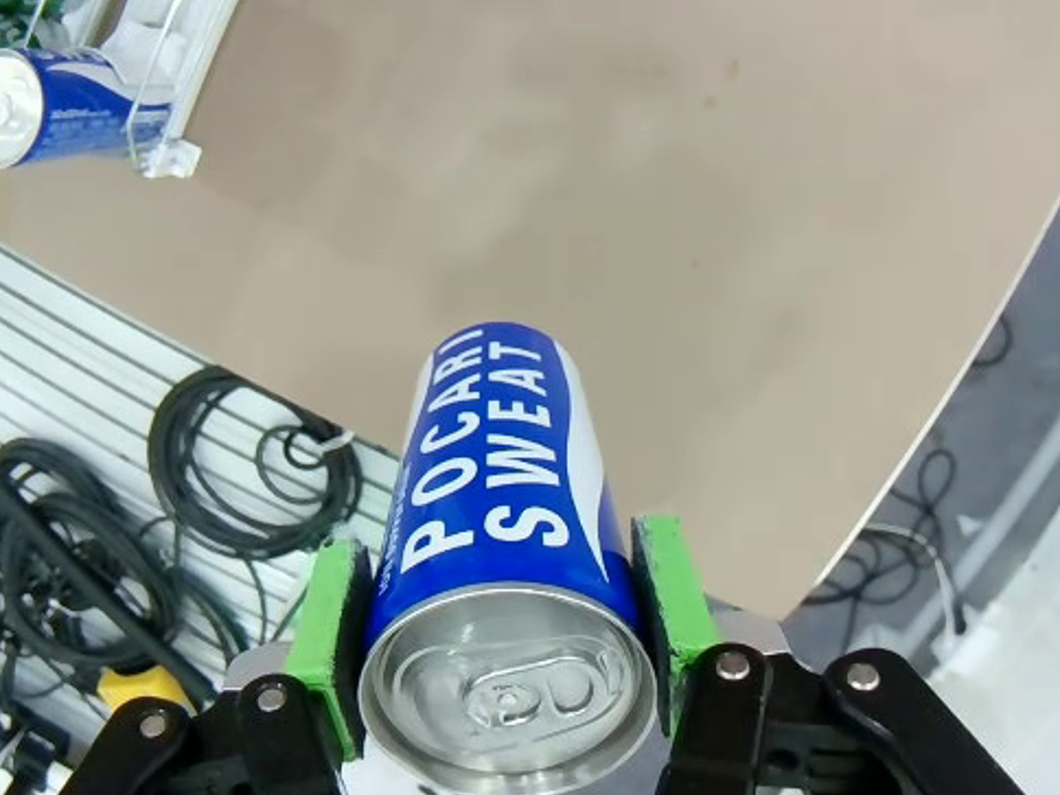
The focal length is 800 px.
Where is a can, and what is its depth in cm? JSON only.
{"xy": [507, 684], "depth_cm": 11.9}
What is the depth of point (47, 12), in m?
0.344
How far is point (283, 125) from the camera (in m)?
0.405
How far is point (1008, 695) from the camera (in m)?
1.363
